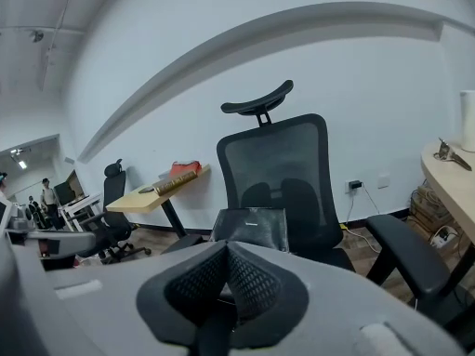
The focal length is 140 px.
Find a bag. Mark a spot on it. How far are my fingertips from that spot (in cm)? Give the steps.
Where the fingertips would meet: at (218, 241), depth ≈ 10.7 cm
Bag: at (249, 228), depth ≈ 41.3 cm
Ahead = object depth − fingertip depth = 41.3 − 10.7 = 30.6 cm
Right of the fingertips ≈ 7.6 cm
Down from the fingertips ≈ 10.9 cm
Distance = √(ahead² + right² + down²) = √(30.6² + 7.6² + 10.9²) = 33.4 cm
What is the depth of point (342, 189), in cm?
74.3
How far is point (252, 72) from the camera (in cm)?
70.3
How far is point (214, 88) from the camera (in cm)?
81.6
